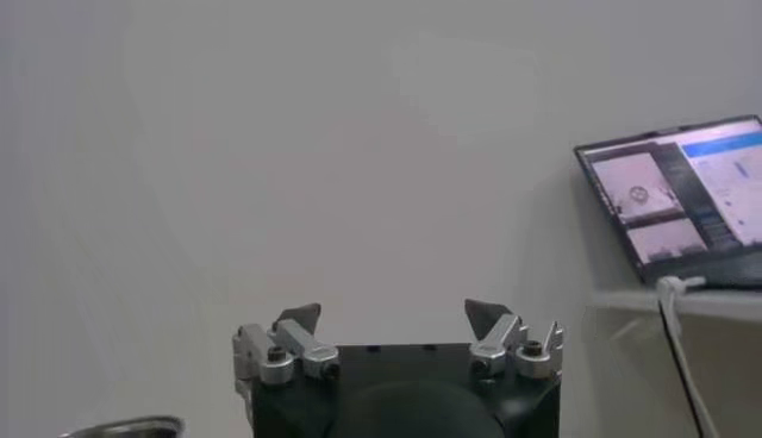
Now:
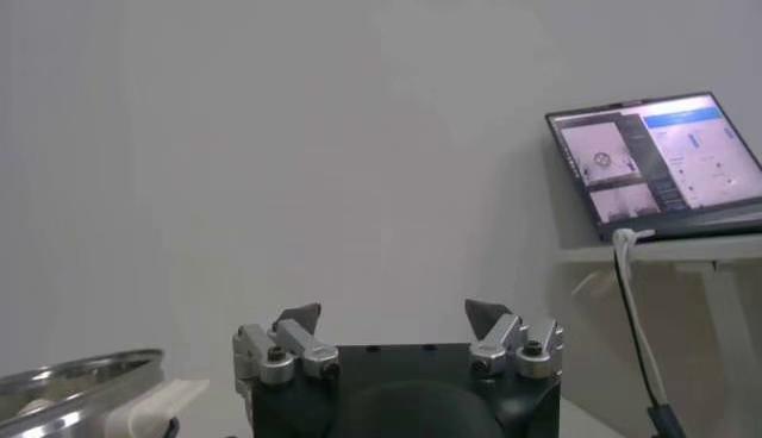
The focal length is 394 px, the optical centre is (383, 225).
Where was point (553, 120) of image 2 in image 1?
[582, 154]
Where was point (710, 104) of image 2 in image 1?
[755, 128]
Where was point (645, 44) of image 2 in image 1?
[679, 67]
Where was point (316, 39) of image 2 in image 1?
[334, 82]
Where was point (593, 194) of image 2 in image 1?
[630, 232]
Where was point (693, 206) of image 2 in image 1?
[745, 242]
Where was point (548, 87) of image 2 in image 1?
[575, 118]
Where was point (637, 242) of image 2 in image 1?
[686, 291]
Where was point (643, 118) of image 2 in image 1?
[681, 147]
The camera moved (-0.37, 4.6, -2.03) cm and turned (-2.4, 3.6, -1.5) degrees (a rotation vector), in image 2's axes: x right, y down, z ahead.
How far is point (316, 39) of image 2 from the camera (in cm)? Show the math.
Same point in image 1: (334, 82)
Lens distortion: small
With the camera's turn undone = (334, 82) rotated by (2.4, -3.6, 1.5) degrees = (312, 60)
Disparity in y = 60 − 39 = 21 px
Pixels from centre = 60 − 225 = -165 px
Depth = (focal length × move down − pixels from centre × move ahead) ÷ disparity = (394 × 4.6 − (-165) × (-2.03)) ÷ 21 = (1812.4 − 334.95) ÷ 21 = 1477.45 ÷ 21 = 70.4 cm
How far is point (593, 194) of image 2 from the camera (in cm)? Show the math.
Same point in image 1: (630, 232)
Lens distortion: small
With the camera's turn undone = (630, 232) rotated by (2.4, -3.6, 1.5) degrees = (597, 221)
Disparity in y = 221 − 194 = 27 px
Pixels from centre = 221 − 225 = -4 px
Depth = (focal length × move down − pixels from centre × move ahead) ÷ disparity = (394 × 4.6 − (-4) × (-2.03)) ÷ 27 = (1812.4 − 8.12) ÷ 27 = 1804.28 ÷ 27 = 66.8 cm
